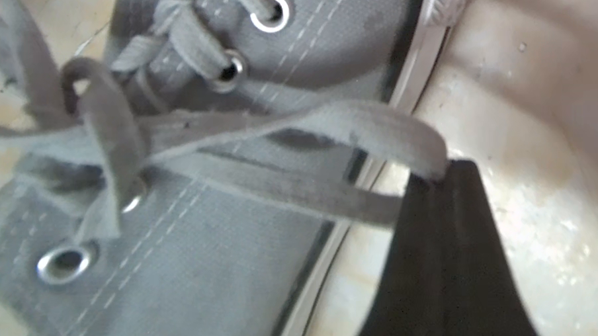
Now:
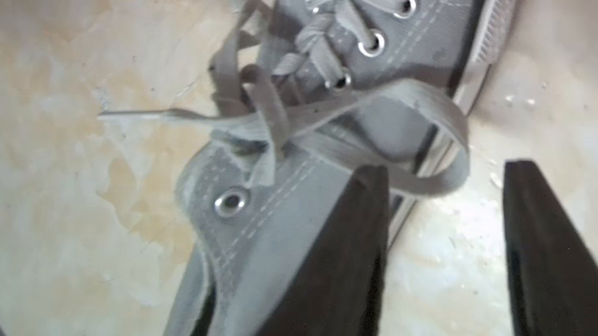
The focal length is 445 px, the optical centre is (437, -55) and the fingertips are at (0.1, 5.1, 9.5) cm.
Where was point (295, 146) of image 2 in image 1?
[163, 170]
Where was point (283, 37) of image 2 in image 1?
[140, 11]
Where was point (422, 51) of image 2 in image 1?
[348, 17]
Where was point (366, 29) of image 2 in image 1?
out of view
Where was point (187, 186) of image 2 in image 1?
out of view
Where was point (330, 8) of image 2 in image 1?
out of view
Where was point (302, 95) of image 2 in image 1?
[161, 99]
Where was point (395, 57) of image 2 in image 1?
[307, 29]
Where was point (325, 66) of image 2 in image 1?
[195, 52]
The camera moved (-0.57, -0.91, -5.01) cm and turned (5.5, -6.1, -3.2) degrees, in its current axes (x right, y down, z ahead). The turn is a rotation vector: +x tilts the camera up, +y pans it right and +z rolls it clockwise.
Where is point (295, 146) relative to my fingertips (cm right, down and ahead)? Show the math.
Match in image 1: (163, 170)
Lens distortion: small
With the camera's turn undone = (163, 170) rotated by (-5.5, 6.1, 3.2) degrees = (200, 196)
Shift in x = 200 - 295 = -95 px
Pixels from centre = 200 - 437 = -237 px
Depth = (focal length * move right - pixels from centre * move ahead) / shift = (445 * (-0.57) - (-237) * (-5.01)) / (-95) = (-253.65 - 1187.37) / (-95) = -1441.02 / (-95) = 15.2 cm
Right of the camera ~ -4.9 cm
Down from the camera ~ 6.4 cm
Offset = (right, down, depth) - fingertips = (-4.9, 6.4, 15.2) - (0.1, 5.1, 9.5) = (-5.0, 1.3, 5.7) cm
Between the fingers? no
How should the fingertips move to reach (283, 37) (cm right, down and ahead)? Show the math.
Match in image 1: (140, 11)
Lens distortion: small
With the camera's turn undone = (140, 11) rotated by (-5.5, 6.1, 3.2) degrees = (196, 35)
Shift in x = 196 - 283 = -87 px
Pixels from centre = 196 - 437 = -241 px
Depth = (focal length * move right - pixels from centre * move ahead) / shift = (445 * (-0.57) - (-241) * (-5.01)) / (-87) = (-253.65 - 1207.41) / (-87) = -1461.06 / (-87) = 16.8 cm
Right of the camera ~ -5.8 cm
Down from the camera ~ 3.2 cm
Offset = (right, down, depth) - fingertips = (-5.8, 3.2, 16.8) - (0.1, 5.1, 9.5) = (-5.9, -1.9, 7.3) cm
Between the fingers? no
